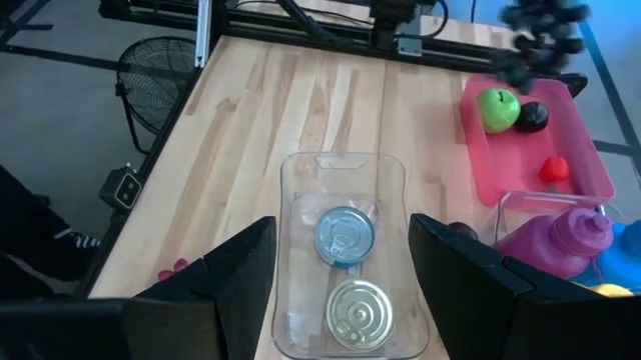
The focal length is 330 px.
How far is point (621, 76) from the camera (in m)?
2.028
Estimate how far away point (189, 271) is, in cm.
6.8
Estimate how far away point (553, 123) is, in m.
0.616
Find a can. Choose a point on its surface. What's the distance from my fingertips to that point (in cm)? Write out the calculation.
Where the fingertips would meet: pixel (351, 233), depth ≈ 10.9 cm
Can: pixel (359, 305), depth ≈ 40.4 cm
Ahead = object depth - fingertip depth = 40.4 - 10.9 = 29.5 cm
Right of the fingertips ≈ 3.9 cm
Down from the fingertips ≈ 14.0 cm
Total distance = √(ahead² + right² + down²) = √(29.5² + 3.9² + 14.0²) = 32.9 cm
